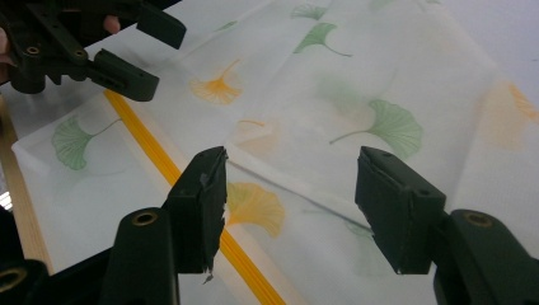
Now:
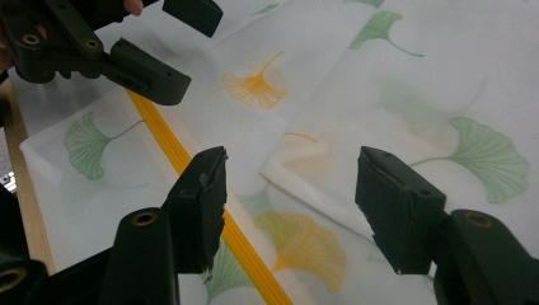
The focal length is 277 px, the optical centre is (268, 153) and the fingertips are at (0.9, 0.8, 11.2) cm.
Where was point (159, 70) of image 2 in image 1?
[133, 72]
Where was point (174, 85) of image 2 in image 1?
[146, 84]
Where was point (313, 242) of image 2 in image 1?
[259, 202]
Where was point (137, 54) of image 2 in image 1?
[115, 60]
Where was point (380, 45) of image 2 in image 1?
[318, 49]
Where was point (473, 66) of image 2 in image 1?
[389, 61]
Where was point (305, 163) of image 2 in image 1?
[254, 143]
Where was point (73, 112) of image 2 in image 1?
[59, 117]
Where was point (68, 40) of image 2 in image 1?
[59, 51]
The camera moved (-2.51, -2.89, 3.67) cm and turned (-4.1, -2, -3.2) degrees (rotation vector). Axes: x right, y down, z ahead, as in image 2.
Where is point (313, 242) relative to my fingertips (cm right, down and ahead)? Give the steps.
Match in image 1: (259, 202)
Lens distortion: small
Corrected for the turn = (259, 202) rotated by (4.1, 2, 3.2) degrees = (267, 181)
Disparity in y = 181 - 242 = -61 px
Pixels from centre = 181 - 153 = 28 px
Depth = (focal length × move down - pixels from centre × move ahead) / disparity = (277 × (-2.89) - 28 × 3.67) / (-61) = (-800.53 - 102.76) / (-61) = -903.29 / (-61) = 14.8 cm
Right of the camera = (x - centre x) × depth / focal length = (313 - 268) × 14.8 / 277 = 2.4 cm
Down from the camera = (y - centre y) × depth / focal length = (242 - 153) × 14.8 / 277 = 4.8 cm
Offset = (right, down, depth) - fingertips = (2.4, 4.8, 14.8) - (0.9, 0.8, 11.2) = (1.5, 4.0, 3.6) cm
Between the fingers? no
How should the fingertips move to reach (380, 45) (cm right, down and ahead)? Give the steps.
Match in image 1: (318, 49)
Lens distortion: small
Corrected for the turn = (318, 49) rotated by (4.1, 2, 3.2) degrees = (336, 28)
Disparity in x = 336 - 380 = -44 px
Pixels from centre = 336 - 268 = 68 px
Depth = (focal length × move right - pixels from centre × move ahead) / disparity = (277 × (-2.51) - 68 × 3.67) / (-44) = (-695.27 - 249.56) / (-44) = -944.83 / (-44) = 21.5 cm
Right of the camera ≈ 8.8 cm
Down from the camera ≈ -8.5 cm
Offset = (right, down, depth) - fingertips = (8.8, -8.5, 21.5) - (0.9, 0.8, 11.2) = (7.9, -9.3, 10.3) cm
Between the fingers? no
